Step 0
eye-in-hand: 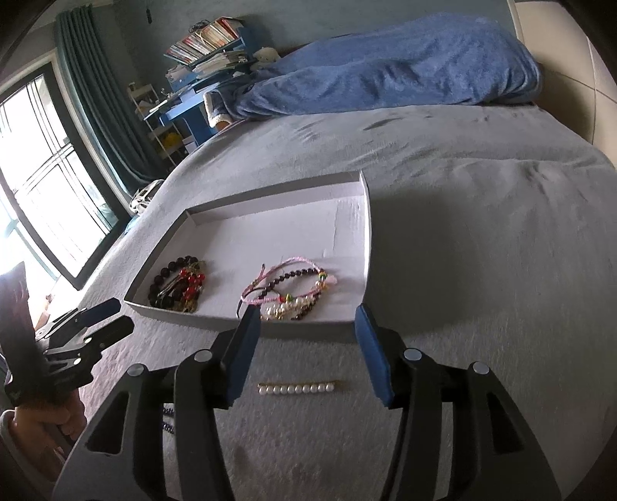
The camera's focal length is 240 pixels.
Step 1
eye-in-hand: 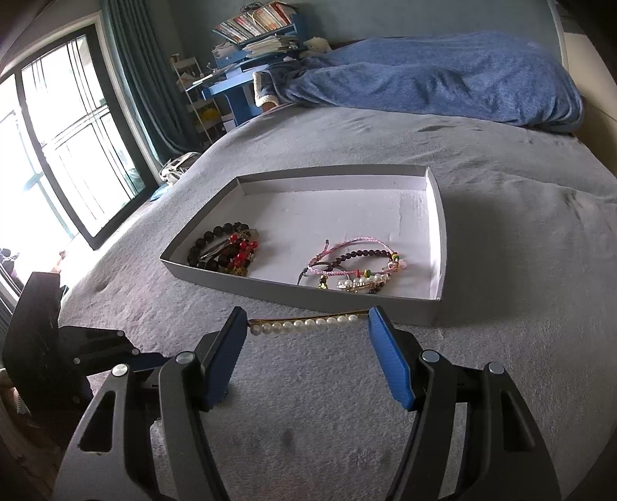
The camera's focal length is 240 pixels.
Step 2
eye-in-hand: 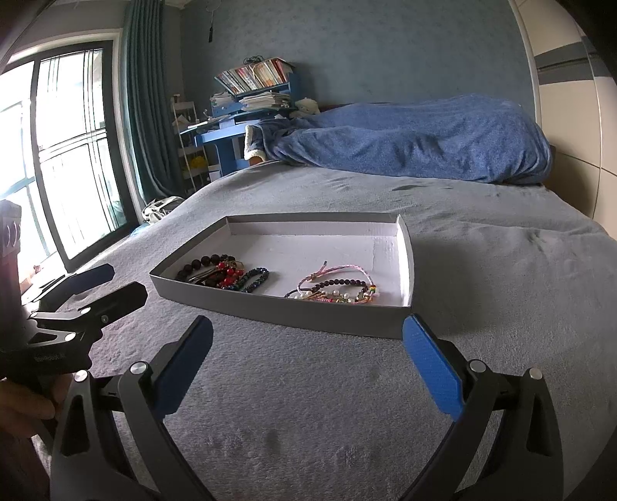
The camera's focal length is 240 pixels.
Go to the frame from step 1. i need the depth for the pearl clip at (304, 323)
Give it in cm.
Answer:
11.7
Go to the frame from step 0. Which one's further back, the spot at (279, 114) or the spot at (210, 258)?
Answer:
spot at (279, 114)
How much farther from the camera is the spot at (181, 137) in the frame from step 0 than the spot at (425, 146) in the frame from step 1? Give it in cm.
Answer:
146.0
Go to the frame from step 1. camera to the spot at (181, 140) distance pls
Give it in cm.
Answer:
167.0
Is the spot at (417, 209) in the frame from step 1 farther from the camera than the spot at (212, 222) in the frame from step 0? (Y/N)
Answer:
N.
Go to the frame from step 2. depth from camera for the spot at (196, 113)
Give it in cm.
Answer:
185.7
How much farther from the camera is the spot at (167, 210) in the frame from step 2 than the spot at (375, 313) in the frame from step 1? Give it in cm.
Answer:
135.2
